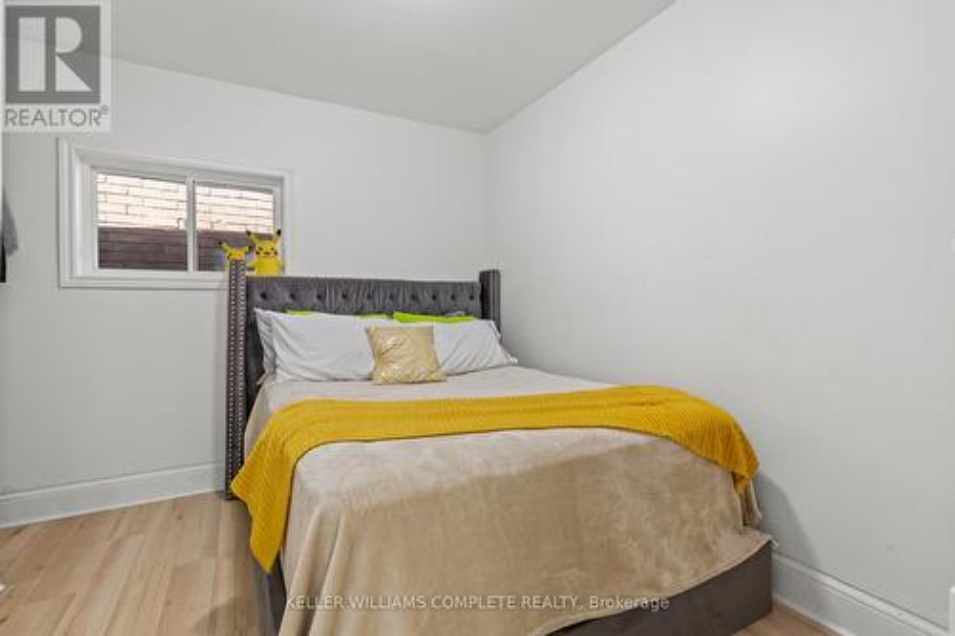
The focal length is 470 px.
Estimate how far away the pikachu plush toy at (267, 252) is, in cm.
284.8
